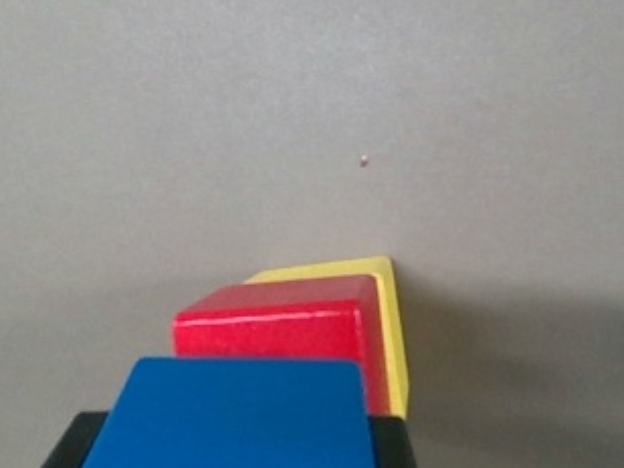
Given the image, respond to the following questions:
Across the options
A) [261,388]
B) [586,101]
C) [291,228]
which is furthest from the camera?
[291,228]

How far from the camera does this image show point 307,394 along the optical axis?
6.24 inches

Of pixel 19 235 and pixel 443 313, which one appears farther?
pixel 19 235

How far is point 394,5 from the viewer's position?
279 mm

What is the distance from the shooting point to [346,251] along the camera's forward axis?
11.41 inches

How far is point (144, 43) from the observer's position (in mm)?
295

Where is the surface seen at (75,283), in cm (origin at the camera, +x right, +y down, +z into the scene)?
(-9.3, 1.9, 30.8)

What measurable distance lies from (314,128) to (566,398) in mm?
132

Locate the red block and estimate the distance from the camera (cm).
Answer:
[271, 331], 19.3 cm

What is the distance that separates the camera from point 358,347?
19.0 centimetres

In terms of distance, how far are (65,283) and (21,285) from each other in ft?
0.063

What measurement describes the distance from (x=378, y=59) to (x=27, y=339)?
6.97 inches

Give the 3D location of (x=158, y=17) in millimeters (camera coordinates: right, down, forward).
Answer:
(-59, -83, 293)

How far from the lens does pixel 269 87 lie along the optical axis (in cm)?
28.9

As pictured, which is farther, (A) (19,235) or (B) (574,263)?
(A) (19,235)

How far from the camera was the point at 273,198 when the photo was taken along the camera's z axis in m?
0.292

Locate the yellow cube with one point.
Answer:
(390,313)

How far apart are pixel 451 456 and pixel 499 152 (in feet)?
0.366

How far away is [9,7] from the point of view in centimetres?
30.3
